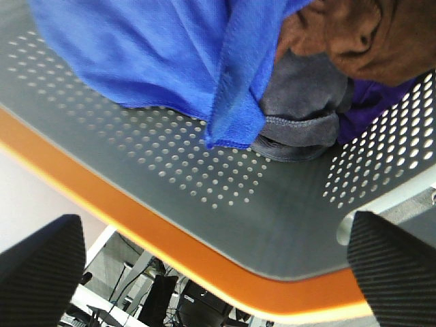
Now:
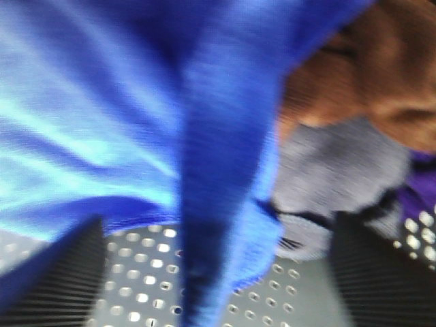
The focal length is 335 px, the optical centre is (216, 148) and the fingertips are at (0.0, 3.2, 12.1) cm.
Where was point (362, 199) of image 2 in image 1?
[317, 105]
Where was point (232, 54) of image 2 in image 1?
out of view
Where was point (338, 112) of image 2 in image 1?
[311, 46]
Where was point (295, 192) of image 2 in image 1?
[277, 99]
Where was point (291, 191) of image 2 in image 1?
[275, 99]
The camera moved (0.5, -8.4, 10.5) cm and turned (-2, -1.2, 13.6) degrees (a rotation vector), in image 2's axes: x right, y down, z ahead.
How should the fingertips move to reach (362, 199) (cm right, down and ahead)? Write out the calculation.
Match in image 1: (317, 105)
Lens distortion: small
Corrected for the turn = (317, 105) rotated by (2, 1.2, -13.6) degrees = (311, 69)
Disparity in y = 69 - 199 = -130 px
Pixels from centre = 69 - 148 = -79 px
Depth = (focal length × move down - pixels from centre × move ahead) / disparity = (335 × (-8.4) - (-79) × 10.5) / (-130) = (-2814 - (-829.5)) / (-130) = -1984.5 / (-130) = 15.3 cm
Right of the camera = (x - centre x) × depth / focal length = (362 - 216) × 15.3 / 335 = 6.7 cm
Down from the camera = (y - centre y) × depth / focal length = (199 - 148) × 15.3 / 335 = 2.3 cm
Offset = (right, down, depth) - fingertips = (6.7, 2.3, 15.3) - (0.0, 3.2, 12.1) = (6.7, -0.9, 3.2) cm
Between the fingers? no
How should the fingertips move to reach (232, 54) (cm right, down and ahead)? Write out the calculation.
Match in image 1: out of view, so can't triangulate
Depth by eye ≈ 11.3 cm
Right of the camera = (x - centre x) × depth / focal length = (232 - 216) × 11.3 / 335 = 0.5 cm
Down from the camera = (y - centre y) × depth / focal length = (54 - 148) × 11.3 / 335 = -3.2 cm
Offset = (right, down, depth) - fingertips = (0.5, -3.2, 11.3) - (0.0, 3.2, 12.1) = (0.5, -6.4, -0.8) cm
Between the fingers? no
